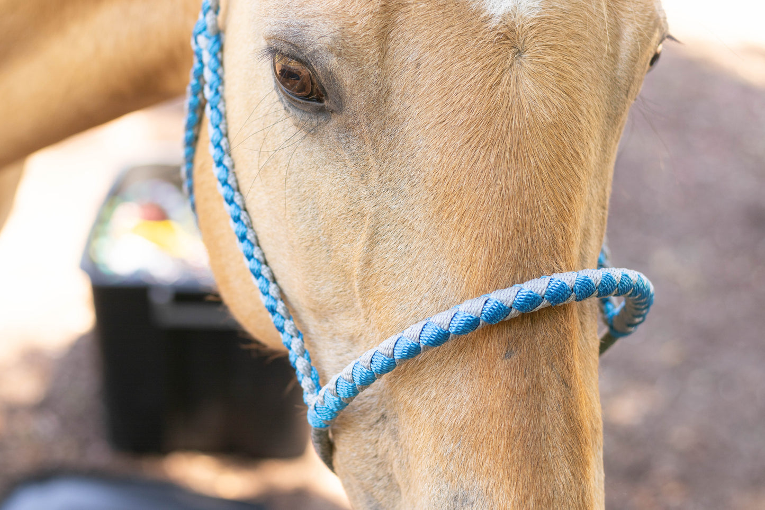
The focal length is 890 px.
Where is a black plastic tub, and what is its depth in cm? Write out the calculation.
Location: (177, 336)
Opposite edges: (111, 190), (235, 453)
Size in pixels = sqrt((235 - 111)**2 + (453 - 190)**2) = 291 px
True size ~ 50.0 cm
Distance from the camera = focal length * true size / size in pixels = 890 * 50.0 / 291 = 152.9 cm
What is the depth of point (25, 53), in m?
0.922
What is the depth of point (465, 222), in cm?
57.6
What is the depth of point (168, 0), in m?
0.880
